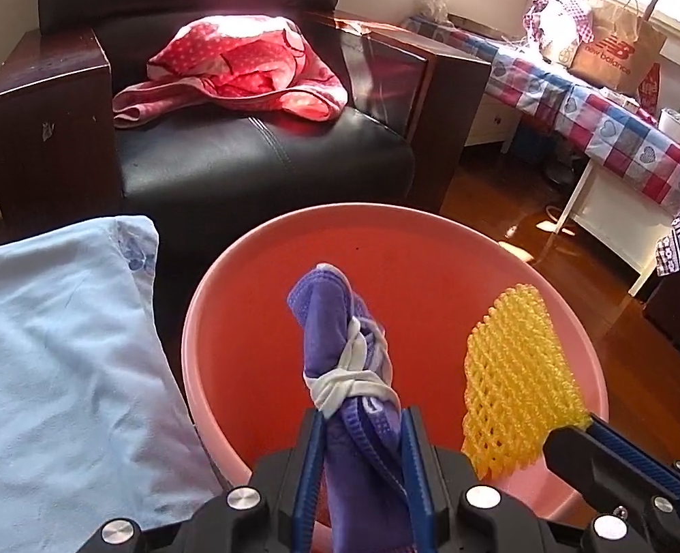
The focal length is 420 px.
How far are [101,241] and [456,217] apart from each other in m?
1.195

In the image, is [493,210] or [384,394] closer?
[384,394]

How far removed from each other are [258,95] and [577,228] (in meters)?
1.259

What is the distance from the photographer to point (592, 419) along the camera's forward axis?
0.398ft

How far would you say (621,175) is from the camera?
107.3 centimetres

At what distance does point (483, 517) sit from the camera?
6.8 cm

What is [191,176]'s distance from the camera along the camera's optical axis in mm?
599

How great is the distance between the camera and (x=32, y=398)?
17.7cm

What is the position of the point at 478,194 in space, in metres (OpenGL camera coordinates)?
(0.507, 0.309, -1.478)

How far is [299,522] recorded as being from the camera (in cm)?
7.4

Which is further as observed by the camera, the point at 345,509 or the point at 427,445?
the point at 345,509

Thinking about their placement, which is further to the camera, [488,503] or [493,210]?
[493,210]

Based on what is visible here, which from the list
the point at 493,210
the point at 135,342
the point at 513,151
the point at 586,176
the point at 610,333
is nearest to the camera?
the point at 135,342

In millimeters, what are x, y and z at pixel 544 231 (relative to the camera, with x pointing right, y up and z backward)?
(732, 174, -1385)

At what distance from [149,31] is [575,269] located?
1.401 meters

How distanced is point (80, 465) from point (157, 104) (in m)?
0.701

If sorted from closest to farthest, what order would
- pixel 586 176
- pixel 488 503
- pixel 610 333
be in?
pixel 488 503
pixel 610 333
pixel 586 176

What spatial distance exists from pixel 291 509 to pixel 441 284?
0.240m

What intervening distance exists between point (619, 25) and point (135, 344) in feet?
5.888

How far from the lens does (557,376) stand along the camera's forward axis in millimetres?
138

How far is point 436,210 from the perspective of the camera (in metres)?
1.002

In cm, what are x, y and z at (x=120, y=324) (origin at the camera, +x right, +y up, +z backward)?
(-12.5, -2.5, -21.5)

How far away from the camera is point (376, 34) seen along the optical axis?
790 millimetres
